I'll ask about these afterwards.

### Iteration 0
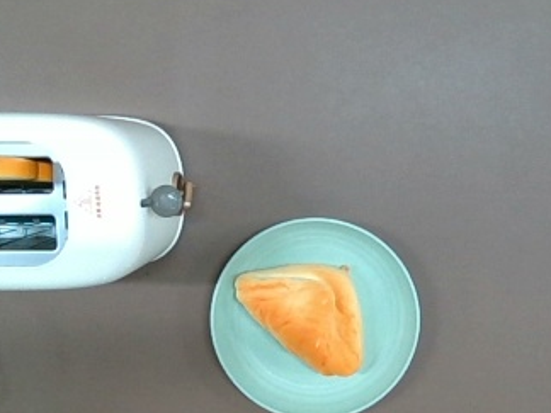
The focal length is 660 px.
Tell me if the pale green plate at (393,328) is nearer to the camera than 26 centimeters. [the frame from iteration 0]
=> No
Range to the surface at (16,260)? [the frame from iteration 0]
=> 49.2 centimeters

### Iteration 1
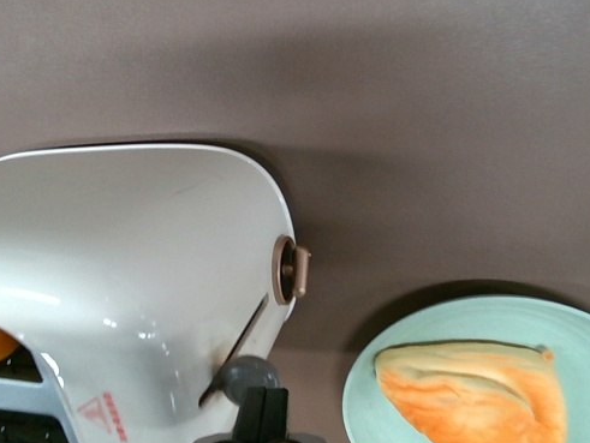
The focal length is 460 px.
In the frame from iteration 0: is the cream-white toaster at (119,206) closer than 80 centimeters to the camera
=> Yes
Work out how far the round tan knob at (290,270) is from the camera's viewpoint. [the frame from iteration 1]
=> 26.1 centimeters
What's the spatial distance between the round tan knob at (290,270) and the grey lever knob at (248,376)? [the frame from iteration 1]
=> 9.3 centimeters
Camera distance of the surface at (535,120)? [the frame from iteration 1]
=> 24.5 centimeters
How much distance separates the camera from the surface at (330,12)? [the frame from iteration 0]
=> 61.8 centimeters
